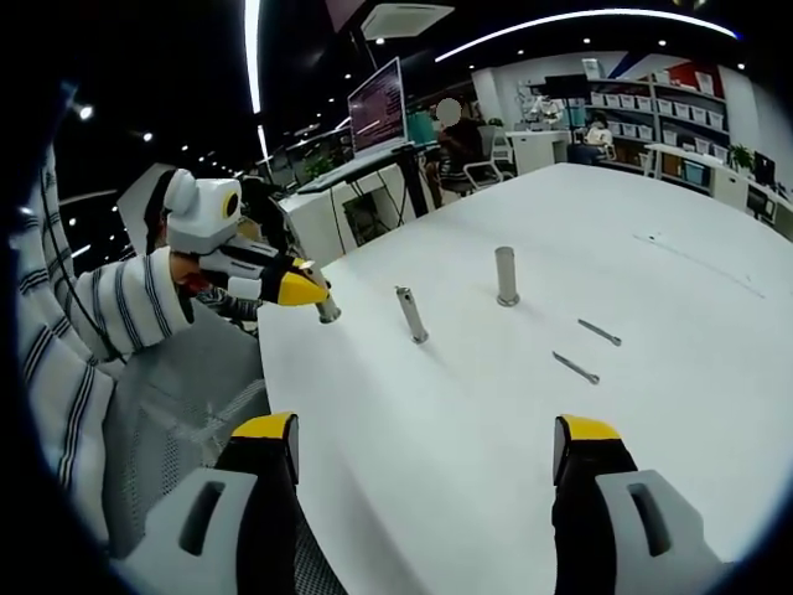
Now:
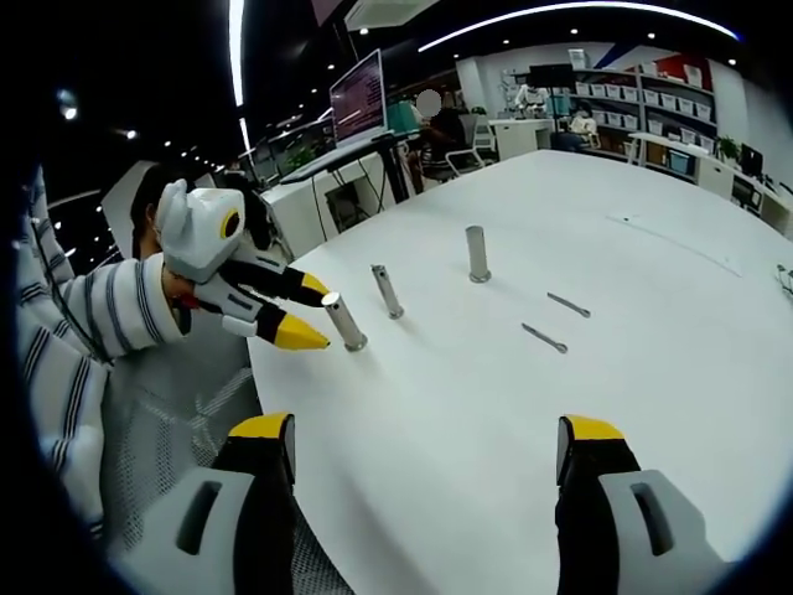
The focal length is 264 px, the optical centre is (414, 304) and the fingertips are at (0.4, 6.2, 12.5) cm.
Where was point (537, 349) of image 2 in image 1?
[567, 379]
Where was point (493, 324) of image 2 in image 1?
[521, 351]
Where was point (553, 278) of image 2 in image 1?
[583, 302]
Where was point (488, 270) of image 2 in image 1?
[517, 293]
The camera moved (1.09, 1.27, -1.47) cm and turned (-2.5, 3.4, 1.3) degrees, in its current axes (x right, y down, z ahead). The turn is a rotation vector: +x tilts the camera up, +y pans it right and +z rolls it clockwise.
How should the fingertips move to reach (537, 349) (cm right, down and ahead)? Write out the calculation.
In image 1: (567, 379)
Lens distortion: too large to triangulate
Depth ≈ 21.2 cm
Right of the camera ≈ 10.9 cm
Down from the camera ≈ 4.0 cm
From the fingertips = (right, down, depth) − fingertips = (10.9, 4.0, 21.2) − (0.4, 6.2, 12.5) = (10.5, -2.2, 8.7) cm
Would closing now pinch that exact spot? no
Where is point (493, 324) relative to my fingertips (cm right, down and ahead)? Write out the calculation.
In image 1: (521, 351)
Lens distortion: too large to triangulate
Depth ≈ 25.0 cm
Right of the camera ≈ 7.8 cm
Down from the camera ≈ 2.0 cm
From the fingertips = (right, down, depth) − fingertips = (7.8, 2.0, 25.0) − (0.4, 6.2, 12.5) = (7.4, -4.2, 12.5) cm
Would closing now pinch that exact spot? no
